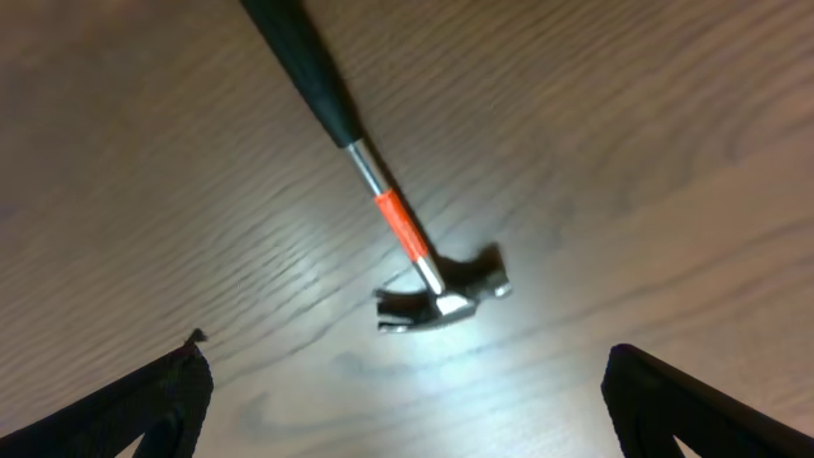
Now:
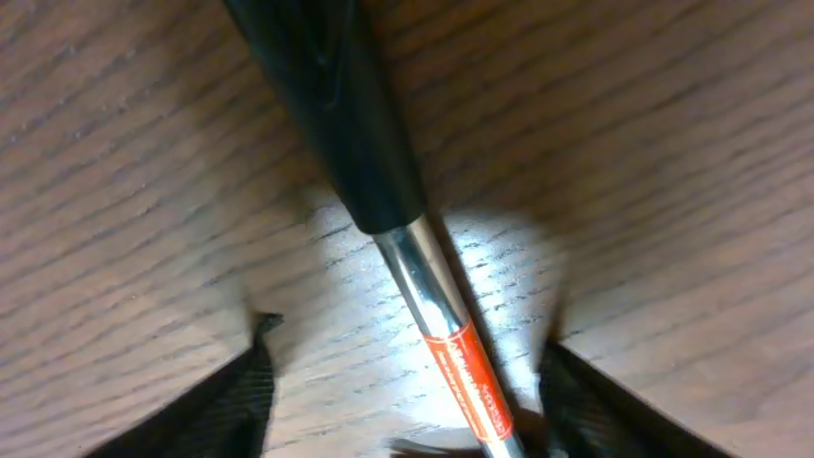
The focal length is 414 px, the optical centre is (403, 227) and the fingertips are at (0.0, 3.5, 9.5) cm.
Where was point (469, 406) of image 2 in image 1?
[401, 235]
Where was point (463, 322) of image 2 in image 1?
[386, 187]
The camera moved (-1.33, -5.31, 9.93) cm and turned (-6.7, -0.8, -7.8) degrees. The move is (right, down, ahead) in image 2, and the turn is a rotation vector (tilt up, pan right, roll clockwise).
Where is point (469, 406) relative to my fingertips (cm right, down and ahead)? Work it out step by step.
Match in image 1: (401, 235)
Lens distortion: small
With the camera's turn undone = (401, 235) rotated by (6.7, 0.8, 7.8) degrees = (409, 187)
Shift in y = 187 - 406 = -219 px
Pixels from centre = 187 - 227 = -40 px
Depth = (focal length * move down - pixels from centre * move ahead) / shift = (414 * (-5.31) - (-40) * 9.93) / (-219) = (-2198.34 - (-397.2)) / (-219) = -1801.14 / (-219) = 8.2 cm
Right of the camera = (x - centre x) * depth / focal length = (469 - 403) * 8.2 / 414 = 1.3 cm
Down from the camera = (y - centre y) * depth / focal length = (406 - 227) * 8.2 / 414 = 3.5 cm
From the fingertips = (right, down, depth) - fingertips = (1.3, 3.5, 8.2) - (0.0, 3.5, 9.5) = (1.3, 0.0, -1.3) cm
Is that point where the fingertips would close? yes
